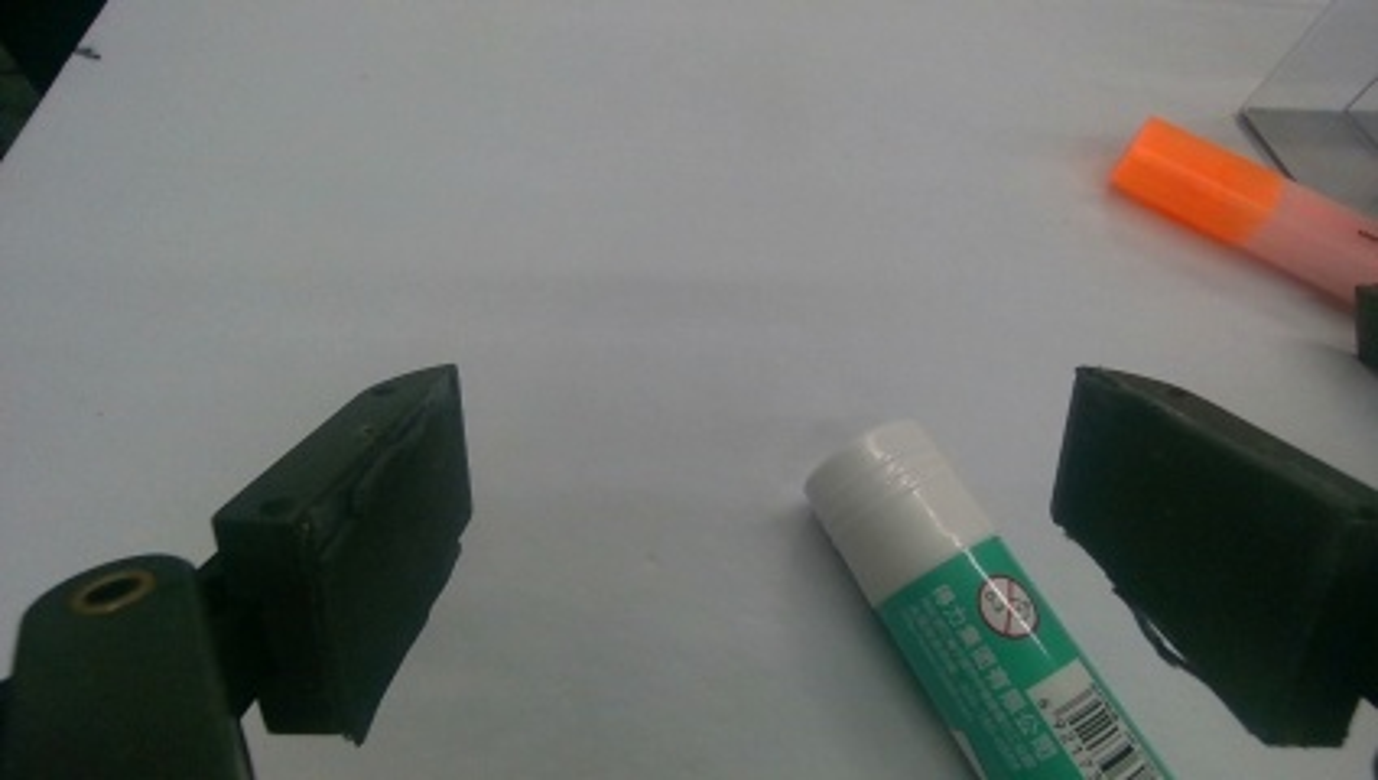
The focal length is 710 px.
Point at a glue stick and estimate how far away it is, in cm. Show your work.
Pixel: (973, 609)
Edges: (918, 677), (1039, 589)
Apparent size = sqrt((1039 - 918)^2 + (677 - 589)^2) = 150 px
Actual size: about 2.5 cm
Depth = focal length * actual size / apparent size = 710 * 2.5 / 150 = 11.8 cm
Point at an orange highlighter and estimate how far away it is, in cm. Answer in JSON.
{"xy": [1252, 203], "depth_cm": 19.3}
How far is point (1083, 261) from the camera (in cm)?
19.5
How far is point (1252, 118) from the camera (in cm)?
23.7
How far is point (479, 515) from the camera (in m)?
0.139
